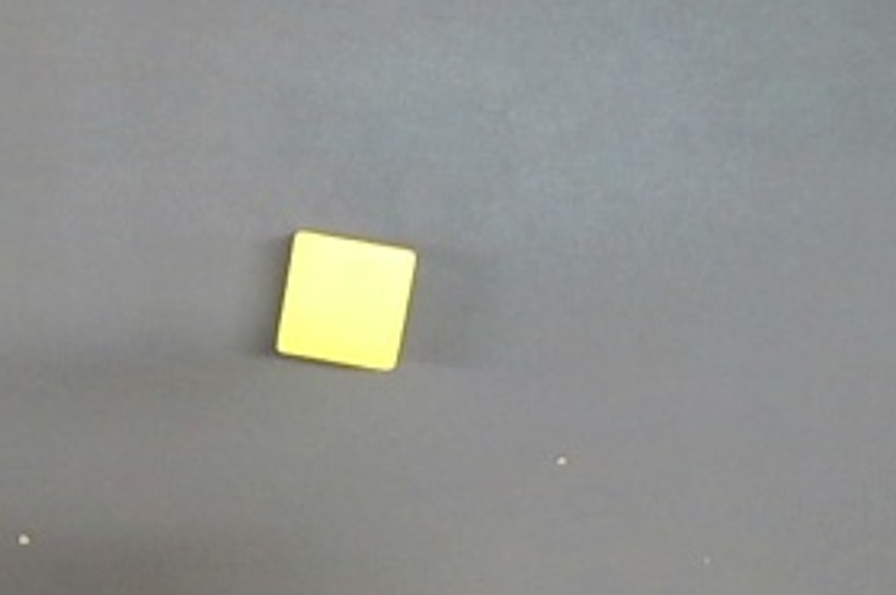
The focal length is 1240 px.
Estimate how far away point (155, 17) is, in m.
0.525
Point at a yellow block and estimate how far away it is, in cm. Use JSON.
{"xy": [350, 286], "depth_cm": 49.9}
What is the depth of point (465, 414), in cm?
55.4
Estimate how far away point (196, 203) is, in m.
0.539
